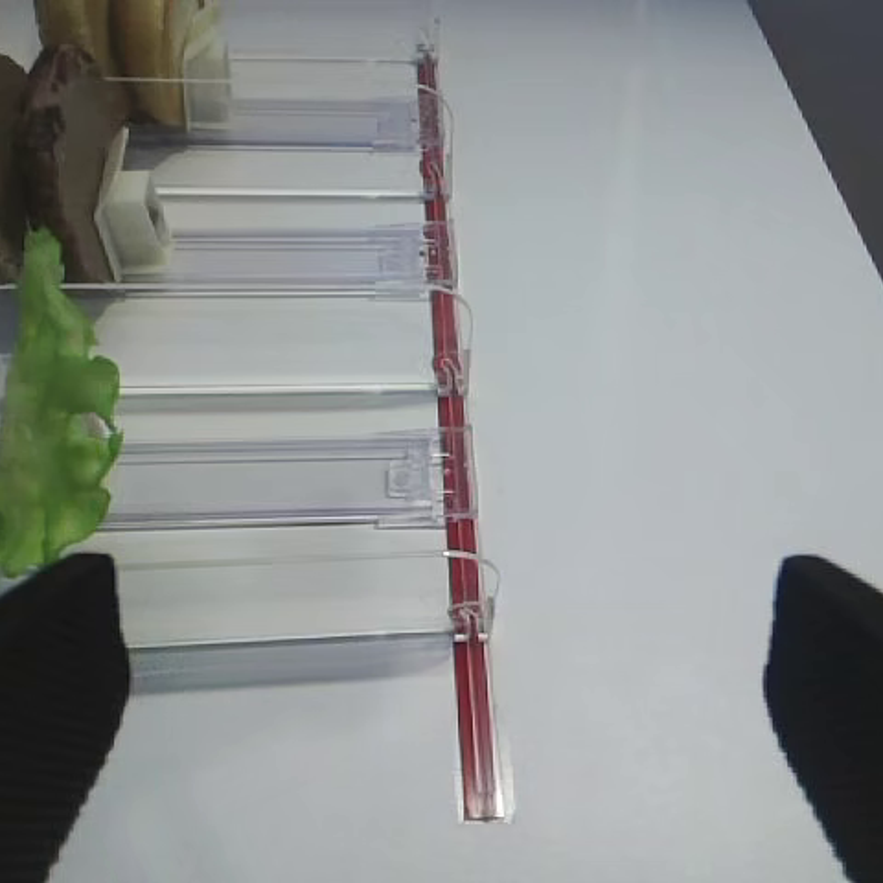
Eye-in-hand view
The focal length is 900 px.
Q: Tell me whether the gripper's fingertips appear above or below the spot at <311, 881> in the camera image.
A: Above
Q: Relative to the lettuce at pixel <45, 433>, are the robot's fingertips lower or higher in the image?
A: Lower
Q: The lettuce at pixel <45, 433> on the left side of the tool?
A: Yes
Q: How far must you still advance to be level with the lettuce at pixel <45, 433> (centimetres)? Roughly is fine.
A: 13
